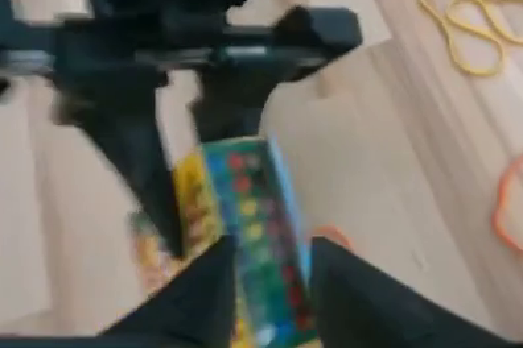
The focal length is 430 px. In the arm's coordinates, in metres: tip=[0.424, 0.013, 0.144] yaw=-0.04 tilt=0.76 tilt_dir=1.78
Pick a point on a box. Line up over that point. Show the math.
Box: at (246, 236)
Spot straight below the gripper: (293, 269)
Gap right in the picture ≈ -0.013 m
Gap up in the picture ≈ 0.010 m
Picture right, in the arm's axes = (cos(yaw), sin(yaw)) = (cos(-0.04), sin(-0.04)) = (0.999, -0.040)
Picture up, in the arm's axes = (-sin(yaw), cos(yaw)) = (0.040, 0.999)
Move = gap right × picture right + gap up × picture up = -0.013 × (0.999, -0.040) + 0.010 × (0.040, 0.999) = (-0.013, 0.011) m
Goal = tip + move = (0.424, 0.013) + (-0.013, 0.011) = (0.411, 0.024) m
Distance to move = √((-0.013)² + 0.011²) = 0.017 m
Lined up already (within 0.02 m)? 0.017 < 0.02, so yes
